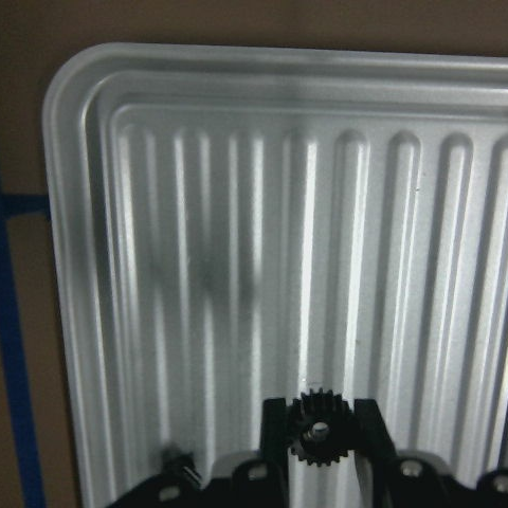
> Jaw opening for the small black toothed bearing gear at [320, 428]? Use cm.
2
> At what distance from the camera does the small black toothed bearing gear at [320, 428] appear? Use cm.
14
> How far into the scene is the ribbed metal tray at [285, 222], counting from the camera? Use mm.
195
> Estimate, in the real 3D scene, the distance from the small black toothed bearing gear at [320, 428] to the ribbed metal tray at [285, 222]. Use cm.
8
